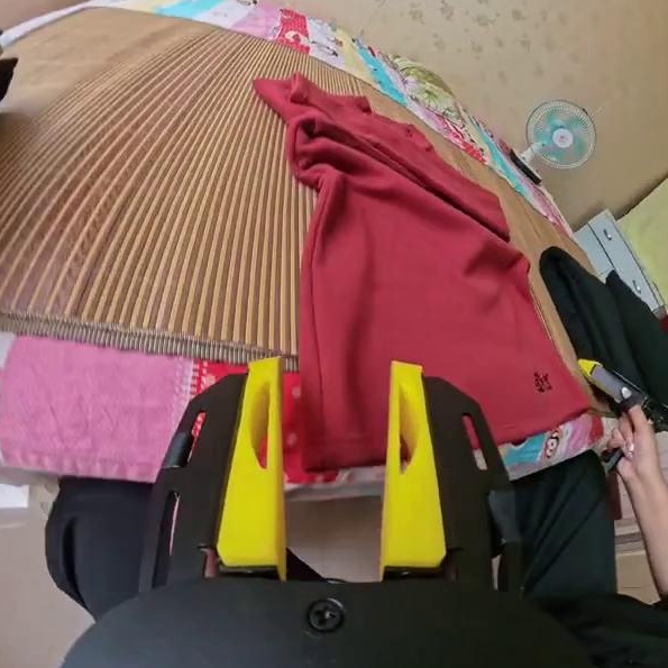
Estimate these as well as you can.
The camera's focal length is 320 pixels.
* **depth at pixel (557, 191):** 209cm
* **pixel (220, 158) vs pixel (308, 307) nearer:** pixel (308, 307)
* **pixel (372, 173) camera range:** 41cm
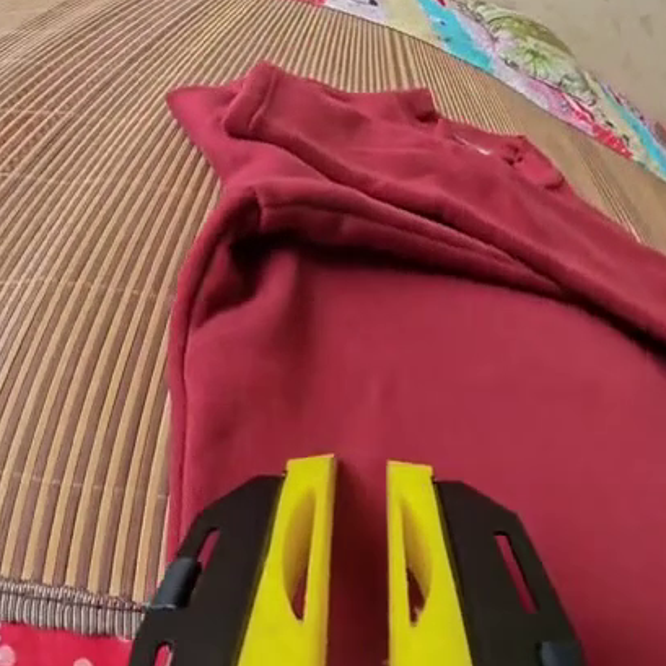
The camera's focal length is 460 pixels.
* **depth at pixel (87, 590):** 15cm
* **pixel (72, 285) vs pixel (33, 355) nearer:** pixel (33, 355)
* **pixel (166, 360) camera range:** 23cm
